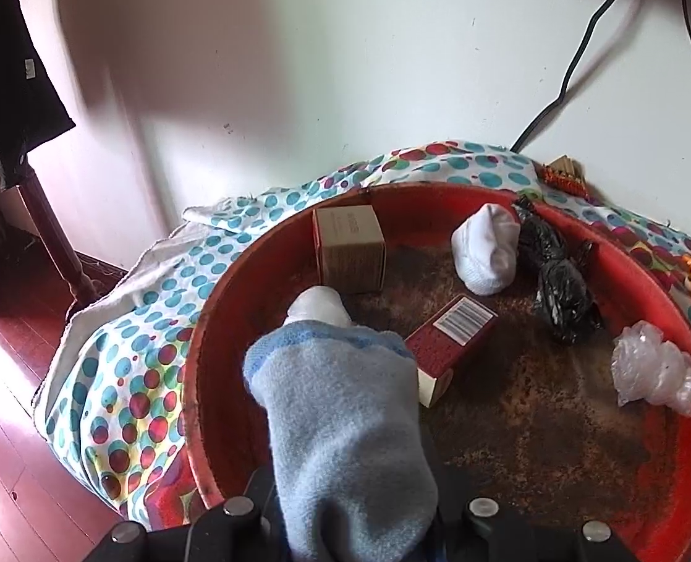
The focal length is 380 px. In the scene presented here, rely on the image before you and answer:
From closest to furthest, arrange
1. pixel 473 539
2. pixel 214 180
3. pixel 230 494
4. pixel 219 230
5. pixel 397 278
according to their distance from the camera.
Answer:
pixel 473 539, pixel 230 494, pixel 397 278, pixel 219 230, pixel 214 180

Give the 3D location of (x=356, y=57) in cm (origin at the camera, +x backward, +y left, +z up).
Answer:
(-43.9, -1.2, 29.7)

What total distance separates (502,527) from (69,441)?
0.439 m

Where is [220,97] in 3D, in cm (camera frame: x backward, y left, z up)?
(-56.5, 20.9, 31.4)

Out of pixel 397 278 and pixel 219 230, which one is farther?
pixel 219 230

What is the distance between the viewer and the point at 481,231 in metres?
0.244

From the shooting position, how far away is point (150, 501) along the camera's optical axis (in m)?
0.162

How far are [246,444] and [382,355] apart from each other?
0.406 ft

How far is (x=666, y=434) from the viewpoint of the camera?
0.168m

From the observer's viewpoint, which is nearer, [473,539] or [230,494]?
[473,539]

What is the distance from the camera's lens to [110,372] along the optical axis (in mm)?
350

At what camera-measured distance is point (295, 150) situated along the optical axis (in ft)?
1.900

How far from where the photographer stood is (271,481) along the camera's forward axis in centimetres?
8.3

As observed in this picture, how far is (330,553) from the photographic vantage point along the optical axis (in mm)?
66

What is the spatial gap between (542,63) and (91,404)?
627 mm

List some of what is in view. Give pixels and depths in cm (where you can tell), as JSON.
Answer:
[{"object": "rolled light-blue sock", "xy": [348, 438], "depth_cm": 7.5}, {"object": "brown carton", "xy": [350, 250], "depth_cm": 24.1}, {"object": "barcode", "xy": [463, 323], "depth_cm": 20.6}, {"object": "white sock ball", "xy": [486, 250], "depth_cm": 23.7}, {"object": "black plastic bag", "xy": [559, 277], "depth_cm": 21.7}, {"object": "crumpled clear bag", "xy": [656, 367]}]

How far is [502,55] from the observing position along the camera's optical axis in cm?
35.9

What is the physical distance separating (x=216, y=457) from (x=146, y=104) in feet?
2.447
